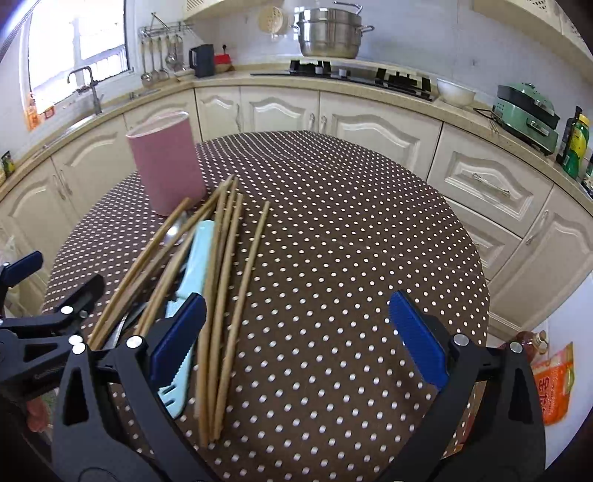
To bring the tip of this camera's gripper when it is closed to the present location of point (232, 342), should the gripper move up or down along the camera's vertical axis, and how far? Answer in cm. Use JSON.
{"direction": "down", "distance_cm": 4.4}

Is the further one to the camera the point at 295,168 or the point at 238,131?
the point at 238,131

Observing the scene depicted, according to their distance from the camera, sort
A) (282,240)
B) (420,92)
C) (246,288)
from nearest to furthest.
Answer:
(246,288), (282,240), (420,92)

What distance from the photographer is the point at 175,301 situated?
0.16 meters

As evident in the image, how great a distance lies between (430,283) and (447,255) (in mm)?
49

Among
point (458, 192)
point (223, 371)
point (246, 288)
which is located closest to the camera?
point (223, 371)

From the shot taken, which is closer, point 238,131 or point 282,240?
point 282,240

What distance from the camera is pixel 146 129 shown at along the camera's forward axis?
22.7 cm

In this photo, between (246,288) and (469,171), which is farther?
(469,171)

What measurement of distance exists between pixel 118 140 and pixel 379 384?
1.26 meters

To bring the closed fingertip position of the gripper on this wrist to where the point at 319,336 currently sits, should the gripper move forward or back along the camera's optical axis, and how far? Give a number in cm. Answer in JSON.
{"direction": "forward", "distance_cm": 2.0}

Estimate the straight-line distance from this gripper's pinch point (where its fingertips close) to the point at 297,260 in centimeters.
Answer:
7.5

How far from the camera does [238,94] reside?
87.2 centimetres

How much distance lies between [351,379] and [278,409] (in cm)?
5.1

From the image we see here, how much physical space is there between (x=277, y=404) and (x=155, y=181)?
253 mm

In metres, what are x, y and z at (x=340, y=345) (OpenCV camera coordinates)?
(0.029, 0.083, 0.144)

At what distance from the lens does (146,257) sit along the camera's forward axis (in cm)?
18.4

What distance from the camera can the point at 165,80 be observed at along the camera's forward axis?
1.21 metres

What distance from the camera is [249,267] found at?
0.631 ft

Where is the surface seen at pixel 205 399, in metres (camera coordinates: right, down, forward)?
(-0.059, 0.108, 0.105)

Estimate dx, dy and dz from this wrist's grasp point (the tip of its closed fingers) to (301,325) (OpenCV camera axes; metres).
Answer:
(0.001, 0.035, 0.028)

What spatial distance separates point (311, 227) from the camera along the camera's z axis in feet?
0.77

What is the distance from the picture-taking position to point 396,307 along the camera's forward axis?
0.10 meters

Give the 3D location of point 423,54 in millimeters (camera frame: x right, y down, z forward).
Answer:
(607, -843, 740)

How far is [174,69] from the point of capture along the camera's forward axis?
1.22m

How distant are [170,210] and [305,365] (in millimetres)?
235
